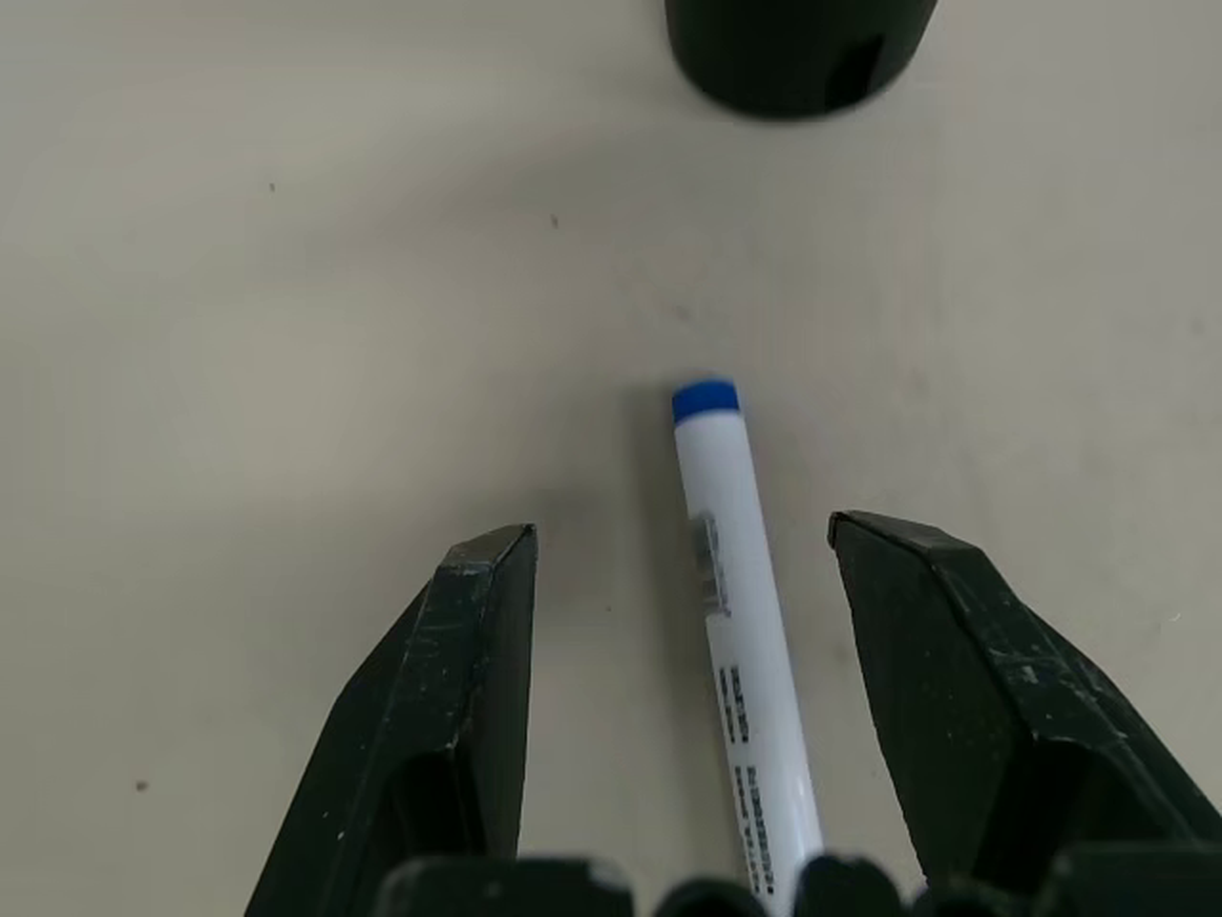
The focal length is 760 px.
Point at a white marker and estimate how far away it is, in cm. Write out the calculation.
Location: (760, 721)
Endpoints: (710, 655), (783, 641)
Size in pixels = √((783 - 710)² + (655 - 641)²) = 74 px
Physical size ≈ 1.3 cm
Distance from the camera = focal length × physical size / size in pixels = 760 × 1.3 / 74 = 13.4 cm
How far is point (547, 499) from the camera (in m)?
0.151
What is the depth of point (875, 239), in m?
0.158
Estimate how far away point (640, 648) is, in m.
0.144
